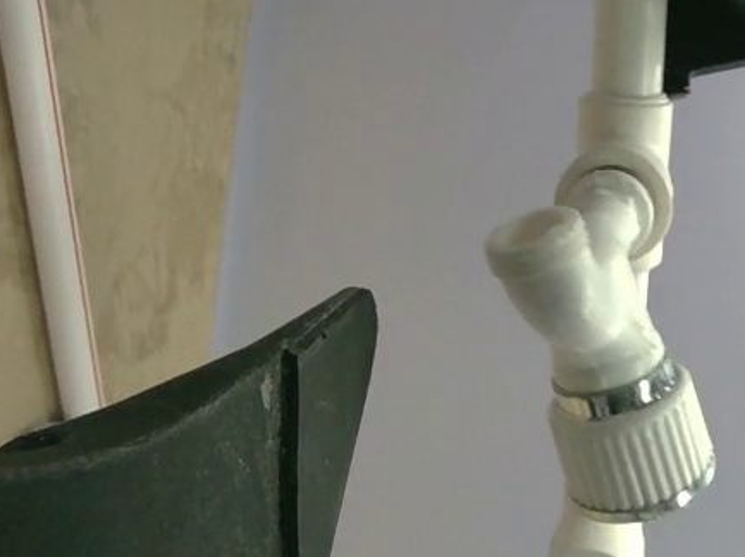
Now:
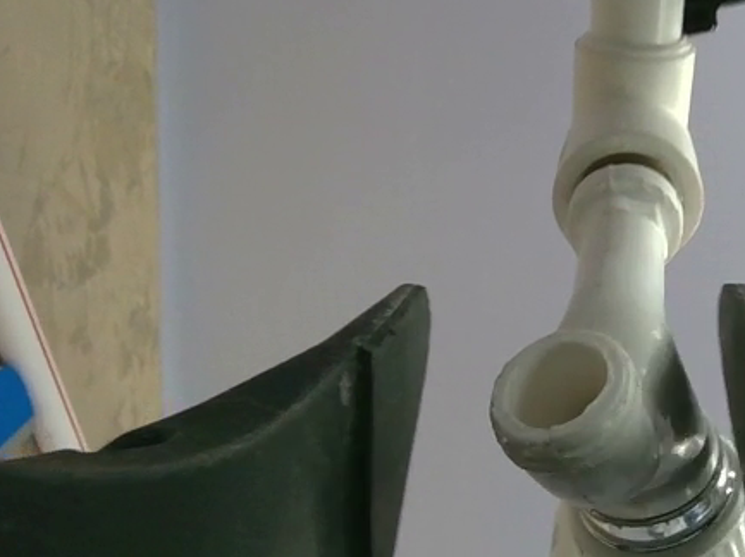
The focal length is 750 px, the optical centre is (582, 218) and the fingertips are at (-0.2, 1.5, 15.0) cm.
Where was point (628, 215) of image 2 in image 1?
[607, 198]
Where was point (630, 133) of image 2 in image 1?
[614, 149]
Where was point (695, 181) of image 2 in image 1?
[669, 190]
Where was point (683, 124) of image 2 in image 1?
[663, 160]
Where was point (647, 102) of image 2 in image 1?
[632, 136]
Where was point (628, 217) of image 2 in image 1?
[607, 199]
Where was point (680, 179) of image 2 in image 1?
[652, 185]
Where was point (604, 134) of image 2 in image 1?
[597, 153]
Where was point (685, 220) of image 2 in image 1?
[660, 221]
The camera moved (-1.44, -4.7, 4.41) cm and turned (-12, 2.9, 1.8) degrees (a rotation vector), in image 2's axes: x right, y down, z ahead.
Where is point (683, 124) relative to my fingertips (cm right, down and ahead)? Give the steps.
Match in image 1: (663, 160)
Lens distortion: small
Corrected for the turn = (663, 160) rotated by (12, -2.9, -1.8) degrees = (623, -5)
Shift in y = -5 - 124 = -129 px
Pixels from centre = -5 - 218 = -223 px
Depth = (focal length · move down - pixels from centre · move ahead) / shift = (750 · (-4.7) - (-223) · 4.41) / (-129) = (-3525 - (-983.43)) / (-129) = -2541.57 / (-129) = 19.7 cm
Right of the camera = (x - centre x) · depth / focal length = (683 - 582) · 19.7 / 750 = 2.7 cm
Down from the camera = (y - centre y) · depth / focal length = (124 - 218) · 19.7 / 750 = -2.5 cm
Offset = (right, down, depth) - fingertips = (2.7, -2.5, 19.7) - (-0.2, 1.5, 15.0) = (2.9, -4.0, 4.7) cm
Is that point where the fingertips would close? no
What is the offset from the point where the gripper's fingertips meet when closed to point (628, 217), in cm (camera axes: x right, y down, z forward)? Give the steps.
Match in image 1: (607, 199)
Lens distortion: small
Corrected for the turn = (607, 199) rotated by (12, -2.9, -1.8) degrees = (566, 38)
Shift in y = 38 - 217 = -179 px
Pixels from centre = 38 - 218 = -180 px
Depth = (focal length · move down - pixels from centre · move ahead) / shift = (750 · (-4.7) - (-180) · 4.41) / (-179) = (-3525 - (-793.8)) / (-179) = -2731.2 / (-179) = 15.3 cm
Right of the camera = (x - centre x) · depth / focal length = (628 - 582) · 15.3 / 750 = 0.9 cm
Down from the camera = (y - centre y) · depth / focal length = (217 - 218) · 15.3 / 750 = 0.0 cm
Offset = (right, down, depth) - fingertips = (0.9, 0.0, 15.3) - (-0.2, 1.5, 15.0) = (1.1, -1.5, 0.3) cm
Is that point where the fingertips would close? maybe
